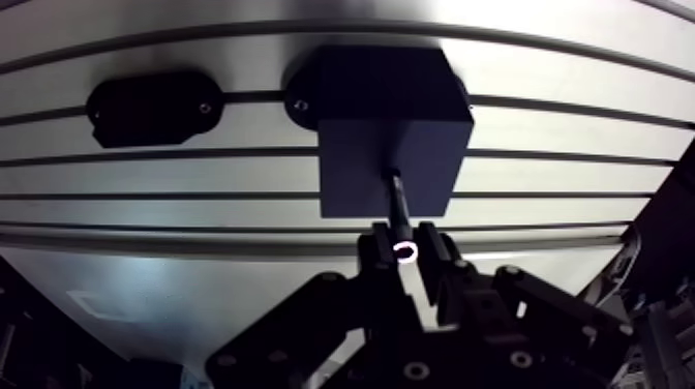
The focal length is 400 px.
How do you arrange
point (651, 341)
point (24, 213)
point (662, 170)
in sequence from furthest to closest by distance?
point (651, 341)
point (24, 213)
point (662, 170)

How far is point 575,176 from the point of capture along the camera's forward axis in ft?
1.008

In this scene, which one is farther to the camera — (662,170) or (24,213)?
(24,213)

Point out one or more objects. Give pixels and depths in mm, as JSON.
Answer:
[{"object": "slotted aluminium table", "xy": [579, 115], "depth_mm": 255}]

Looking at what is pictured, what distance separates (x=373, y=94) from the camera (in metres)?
0.190

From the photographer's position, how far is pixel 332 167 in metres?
0.200

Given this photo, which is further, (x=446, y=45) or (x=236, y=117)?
(x=236, y=117)

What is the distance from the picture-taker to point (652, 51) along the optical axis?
20.2 centimetres

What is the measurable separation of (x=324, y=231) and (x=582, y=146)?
244 millimetres

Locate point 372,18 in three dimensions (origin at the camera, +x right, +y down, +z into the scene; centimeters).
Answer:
(2.3, -10.2, 20.7)

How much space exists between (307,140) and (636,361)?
3.412 metres

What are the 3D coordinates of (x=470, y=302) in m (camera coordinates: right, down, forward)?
(0.040, 0.030, 0.107)

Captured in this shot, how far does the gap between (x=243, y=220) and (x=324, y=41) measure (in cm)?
19.0

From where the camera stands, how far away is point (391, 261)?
140 millimetres

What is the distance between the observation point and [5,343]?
2.872 metres

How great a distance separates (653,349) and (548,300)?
414.3 cm

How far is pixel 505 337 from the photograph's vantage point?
89 mm

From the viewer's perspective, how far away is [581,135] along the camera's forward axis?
270 millimetres
